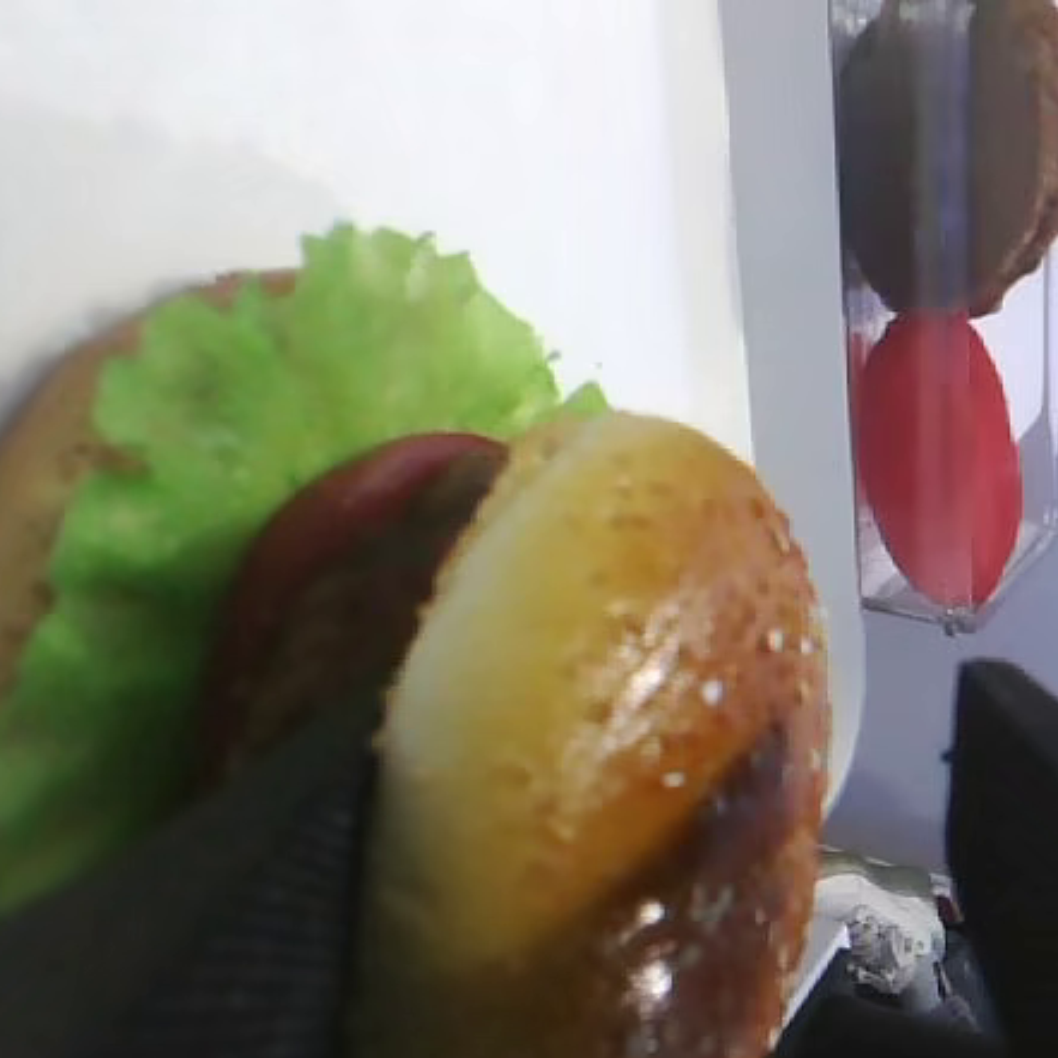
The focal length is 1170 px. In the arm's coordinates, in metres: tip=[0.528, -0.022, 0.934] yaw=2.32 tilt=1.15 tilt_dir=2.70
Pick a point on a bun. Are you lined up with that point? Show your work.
Bun: pixel (608, 768)
Where the gripper would land if lowered straight down: (692, 791)
Gap right in the picture ≈ -0.026 m
Gap up in the picture ≈ 0.009 m
Picture right, in the arm's axes = (cos(yaw), sin(yaw)) = (cos(2.32), sin(2.32)) = (-0.681, 0.732)
Picture up, in the arm's axes = (-sin(yaw), cos(yaw)) = (-0.732, -0.681)
Move = gap right × picture right + gap up × picture up = -0.026 × (-0.681, 0.732) + 0.009 × (-0.732, -0.681) = (0.011, -0.025) m
Target = tip + move = (0.528, -0.022) + (0.011, -0.025) = (0.539, -0.047) m
Length of the move = √(0.011² + (-0.025)²) = 0.027 m
Lined up (within 0.02 m)? 0.027 ≥ 0.02, so no
